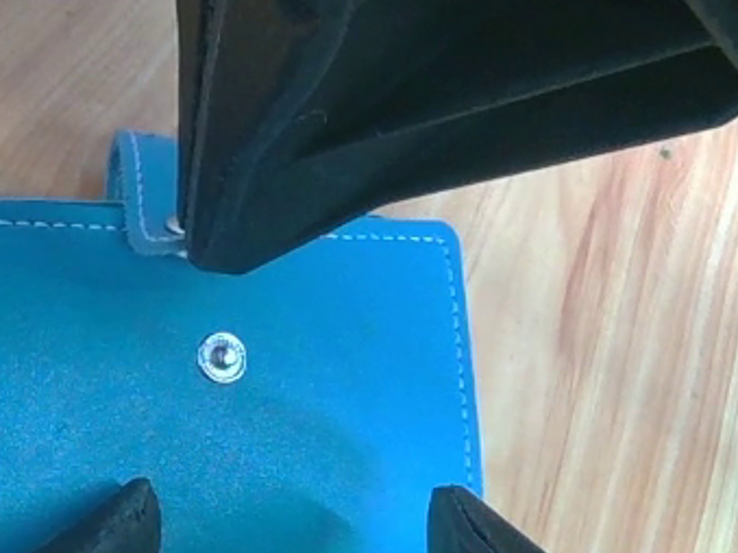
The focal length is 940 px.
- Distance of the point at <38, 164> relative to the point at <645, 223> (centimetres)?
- approximately 16.2cm
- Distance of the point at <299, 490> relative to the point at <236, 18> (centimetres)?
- approximately 9.2cm
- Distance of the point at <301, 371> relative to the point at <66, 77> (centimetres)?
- approximately 7.5cm
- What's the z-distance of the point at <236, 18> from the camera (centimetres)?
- approximately 9.3cm
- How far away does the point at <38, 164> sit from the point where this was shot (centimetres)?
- approximately 17.5cm
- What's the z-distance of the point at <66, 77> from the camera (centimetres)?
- approximately 18.3cm
